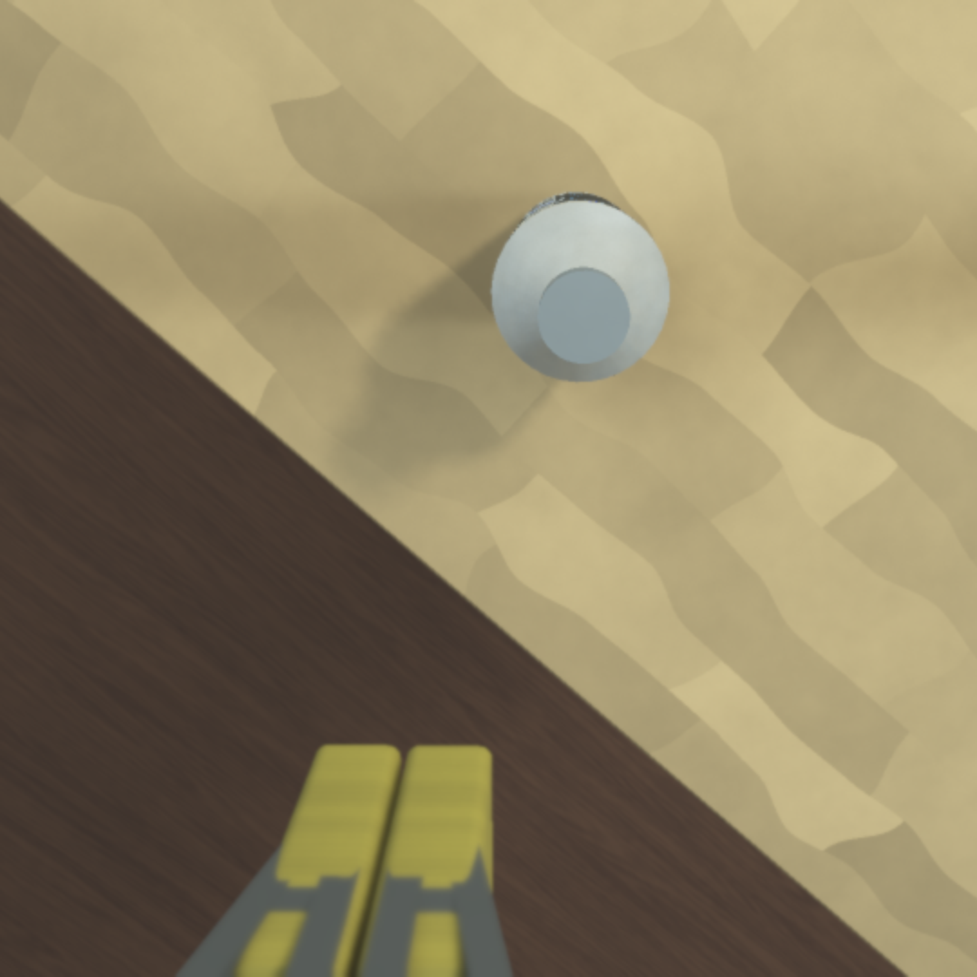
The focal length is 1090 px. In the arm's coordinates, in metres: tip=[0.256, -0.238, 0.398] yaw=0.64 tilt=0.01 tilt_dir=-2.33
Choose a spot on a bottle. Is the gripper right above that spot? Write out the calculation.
Bottle: at (579, 295)
Going straight down, the gripper lands at: (517, 350)
Offset right in the picture ≈ 0.022 m
Offset up in the picture ≈ 0.028 m
Picture right, in the arm's axes = (cos(yaw), sin(yaw)) = (cos(0.64), sin(0.64)) = (0.802, 0.597)
Picture up, in the arm's axes = (-sin(yaw), cos(yaw)) = (-0.597, 0.802)
Move = offset right * picture right + offset up * picture up = 0.022 * (0.802, 0.597) + 0.028 * (-0.597, 0.802) = (0.001, 0.036) m
Target = tip + move = (0.256, -0.238) + (0.001, 0.036) = (0.257, -0.202) m
Length of the move = sqrt(0.001^2 + 0.036^2) = 0.036 m
Lined up (within 0.02 m)? 0.036 >= 0.02, so no
